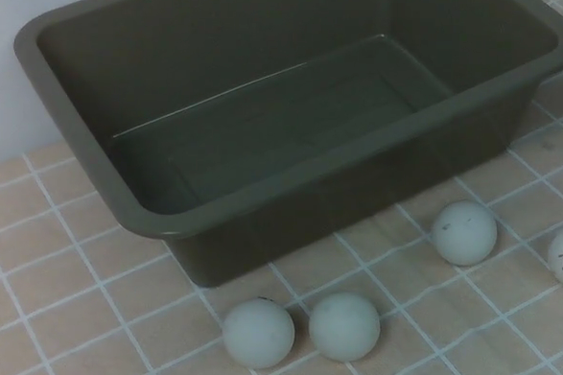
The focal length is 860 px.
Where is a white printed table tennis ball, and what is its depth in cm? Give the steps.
Location: (343, 325)
Edge pixels: (325, 297), (364, 355)
Apparent size = sqrt((364 - 325)**2 + (355 - 297)**2) = 70 px
Real size ~ 3.9 cm
Distance = focal length * real size / apparent size = 860 * 3.9 / 70 = 47.9 cm
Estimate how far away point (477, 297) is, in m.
0.522
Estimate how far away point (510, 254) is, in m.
0.543
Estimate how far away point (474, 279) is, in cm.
53.1
